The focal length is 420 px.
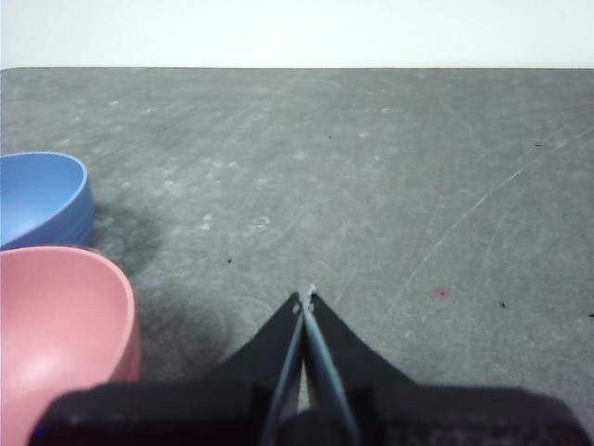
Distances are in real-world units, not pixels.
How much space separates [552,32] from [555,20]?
16 millimetres

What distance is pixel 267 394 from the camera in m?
0.071

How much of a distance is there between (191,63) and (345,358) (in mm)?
843

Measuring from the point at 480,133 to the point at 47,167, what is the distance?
0.440 m

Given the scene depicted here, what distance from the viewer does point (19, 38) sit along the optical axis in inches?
34.77

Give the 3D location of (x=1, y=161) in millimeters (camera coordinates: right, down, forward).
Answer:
(-247, -49, 342)

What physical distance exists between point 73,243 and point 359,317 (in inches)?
7.88

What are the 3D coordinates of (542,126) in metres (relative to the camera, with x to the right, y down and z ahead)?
(0.276, -0.110, 0.488)

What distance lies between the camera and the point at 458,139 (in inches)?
18.71

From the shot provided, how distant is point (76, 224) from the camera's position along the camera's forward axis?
11.25 inches

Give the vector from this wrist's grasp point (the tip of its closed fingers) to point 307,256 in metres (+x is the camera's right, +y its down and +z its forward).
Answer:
(0.003, 0.002, 0.194)

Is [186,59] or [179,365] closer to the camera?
[179,365]

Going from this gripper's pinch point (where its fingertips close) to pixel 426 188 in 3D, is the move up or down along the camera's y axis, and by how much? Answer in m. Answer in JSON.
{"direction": "up", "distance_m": 0.058}

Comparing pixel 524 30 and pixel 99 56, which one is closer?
pixel 524 30

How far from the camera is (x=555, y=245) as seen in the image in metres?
0.316

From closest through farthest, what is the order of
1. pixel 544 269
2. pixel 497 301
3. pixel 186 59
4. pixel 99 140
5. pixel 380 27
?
pixel 497 301 → pixel 544 269 → pixel 99 140 → pixel 380 27 → pixel 186 59

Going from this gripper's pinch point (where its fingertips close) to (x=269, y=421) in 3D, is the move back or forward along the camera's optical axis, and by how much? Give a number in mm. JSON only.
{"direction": "back", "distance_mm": 60}

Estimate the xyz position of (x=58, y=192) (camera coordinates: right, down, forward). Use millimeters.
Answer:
(-203, -24, 349)

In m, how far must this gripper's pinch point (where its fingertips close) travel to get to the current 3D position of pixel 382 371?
0.052

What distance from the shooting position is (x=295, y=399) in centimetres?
11.1

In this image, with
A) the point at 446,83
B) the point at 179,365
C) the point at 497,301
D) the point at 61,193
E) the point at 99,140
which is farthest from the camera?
the point at 446,83

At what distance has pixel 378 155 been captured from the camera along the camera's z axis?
45.9cm

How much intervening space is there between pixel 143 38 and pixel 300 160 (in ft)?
1.814

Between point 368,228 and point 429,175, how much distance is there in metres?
0.107

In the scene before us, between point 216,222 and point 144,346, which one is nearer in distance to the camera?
point 144,346

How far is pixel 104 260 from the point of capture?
0.715 feet

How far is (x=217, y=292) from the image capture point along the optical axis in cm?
30.3
